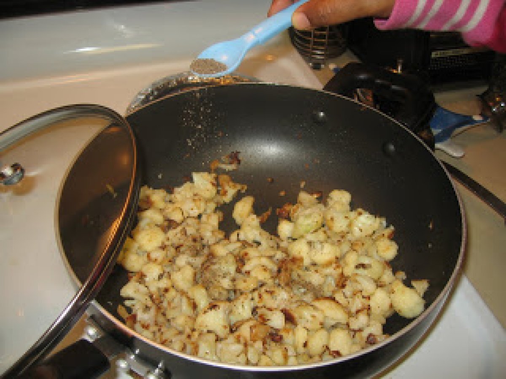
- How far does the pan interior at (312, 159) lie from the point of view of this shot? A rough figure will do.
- around 0.51 m
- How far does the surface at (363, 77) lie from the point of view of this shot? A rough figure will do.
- around 0.47 m
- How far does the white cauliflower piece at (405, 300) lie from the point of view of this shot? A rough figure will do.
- around 0.41 m
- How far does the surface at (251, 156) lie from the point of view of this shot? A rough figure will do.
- around 0.52 m
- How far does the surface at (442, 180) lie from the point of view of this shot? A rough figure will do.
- around 0.43 m
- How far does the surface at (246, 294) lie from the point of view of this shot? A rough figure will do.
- around 0.42 m
